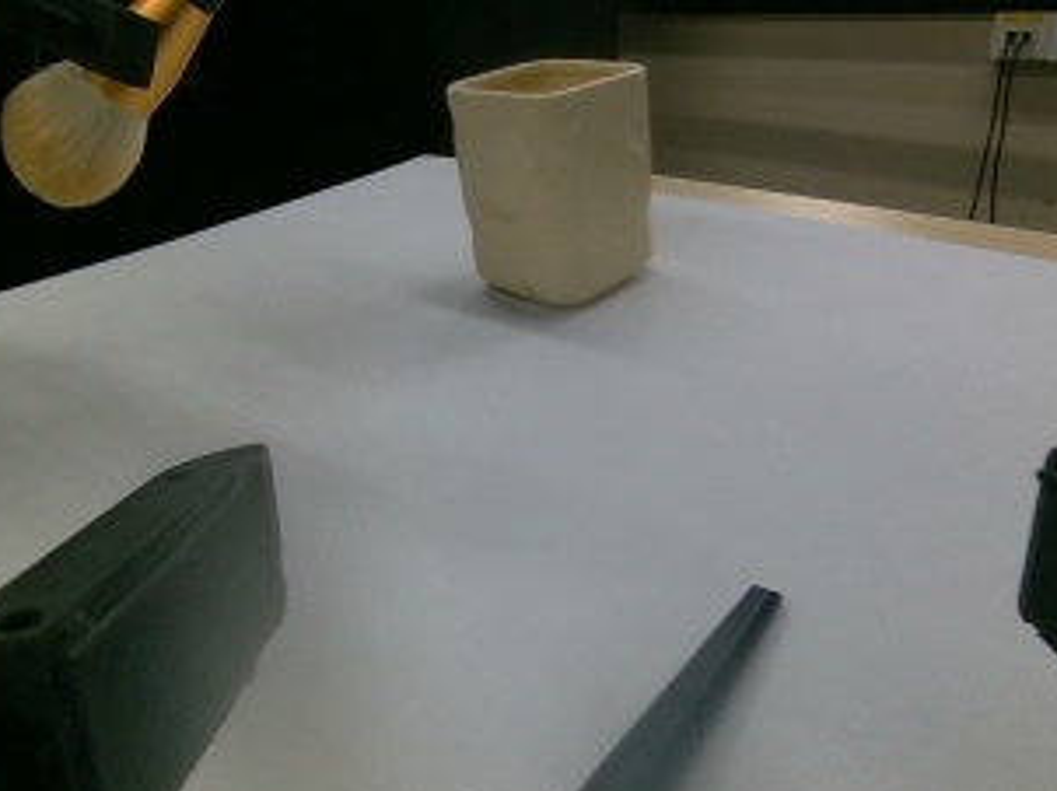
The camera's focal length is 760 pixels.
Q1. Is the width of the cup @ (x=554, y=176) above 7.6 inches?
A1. no

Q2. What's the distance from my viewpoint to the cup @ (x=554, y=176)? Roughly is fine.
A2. 36 centimeters

